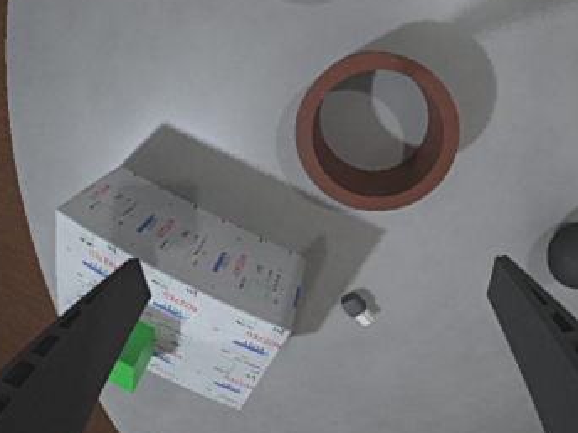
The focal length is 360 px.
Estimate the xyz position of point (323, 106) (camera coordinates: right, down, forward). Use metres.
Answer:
(0.022, -0.075, 0.239)

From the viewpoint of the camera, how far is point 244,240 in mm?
283

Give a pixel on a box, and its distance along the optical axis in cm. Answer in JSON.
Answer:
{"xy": [190, 277], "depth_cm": 22.7}

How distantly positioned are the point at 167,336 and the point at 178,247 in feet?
0.224

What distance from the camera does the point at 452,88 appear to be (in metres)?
0.216

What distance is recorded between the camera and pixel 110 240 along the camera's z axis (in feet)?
0.719

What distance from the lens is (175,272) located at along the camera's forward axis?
0.225m

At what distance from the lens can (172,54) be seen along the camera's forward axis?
23.9 centimetres

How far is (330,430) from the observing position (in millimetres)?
427

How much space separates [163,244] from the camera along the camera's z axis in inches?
9.47

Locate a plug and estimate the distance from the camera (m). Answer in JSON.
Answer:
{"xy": [357, 307], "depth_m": 0.297}

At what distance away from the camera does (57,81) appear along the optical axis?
0.264m

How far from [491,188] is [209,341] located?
0.777 ft

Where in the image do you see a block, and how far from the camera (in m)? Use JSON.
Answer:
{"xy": [133, 358], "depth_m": 0.220}

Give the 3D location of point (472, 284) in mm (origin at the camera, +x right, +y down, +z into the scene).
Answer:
(160, 62, 285)
